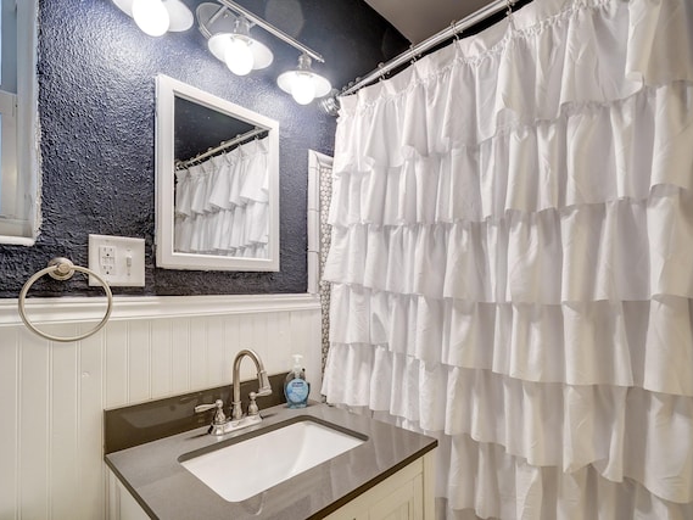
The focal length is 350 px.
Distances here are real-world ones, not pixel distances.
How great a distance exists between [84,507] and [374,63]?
2058 millimetres

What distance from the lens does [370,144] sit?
1.37m

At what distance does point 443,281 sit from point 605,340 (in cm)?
47

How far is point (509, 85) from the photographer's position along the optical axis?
985 millimetres

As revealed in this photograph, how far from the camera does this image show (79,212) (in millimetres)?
906

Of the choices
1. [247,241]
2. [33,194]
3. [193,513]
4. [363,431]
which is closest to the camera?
[193,513]

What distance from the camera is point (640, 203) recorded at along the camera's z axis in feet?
2.84

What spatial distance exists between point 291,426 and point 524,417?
706mm

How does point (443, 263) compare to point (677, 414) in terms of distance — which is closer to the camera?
point (677, 414)

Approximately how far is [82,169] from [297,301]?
0.80 meters

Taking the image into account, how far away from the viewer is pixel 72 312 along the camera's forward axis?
34.5 inches

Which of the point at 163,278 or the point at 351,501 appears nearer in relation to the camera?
the point at 351,501

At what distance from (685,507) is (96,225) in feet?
5.21

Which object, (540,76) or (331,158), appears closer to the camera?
(540,76)

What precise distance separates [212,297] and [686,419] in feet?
4.18

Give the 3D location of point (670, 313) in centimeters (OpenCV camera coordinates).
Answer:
(73, 12, 78)

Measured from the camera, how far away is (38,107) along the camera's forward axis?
86cm

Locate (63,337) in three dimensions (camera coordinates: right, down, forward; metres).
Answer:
(-0.67, 0.18, 0.86)

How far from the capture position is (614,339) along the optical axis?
874mm

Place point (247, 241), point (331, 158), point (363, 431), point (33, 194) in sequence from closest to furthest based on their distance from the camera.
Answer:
point (33, 194), point (363, 431), point (247, 241), point (331, 158)

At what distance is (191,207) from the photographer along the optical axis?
112 centimetres

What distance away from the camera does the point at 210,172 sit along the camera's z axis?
1.18 m

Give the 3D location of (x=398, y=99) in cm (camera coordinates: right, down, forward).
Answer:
(20, -61, 134)
